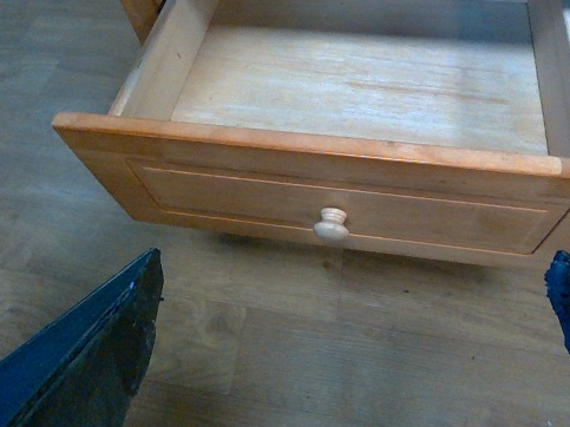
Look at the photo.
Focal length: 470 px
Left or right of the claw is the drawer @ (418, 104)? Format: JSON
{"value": "right"}
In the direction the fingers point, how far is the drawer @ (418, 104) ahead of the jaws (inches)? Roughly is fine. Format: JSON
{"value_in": 12}
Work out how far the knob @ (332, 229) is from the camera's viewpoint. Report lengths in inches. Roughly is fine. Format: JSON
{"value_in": 13}
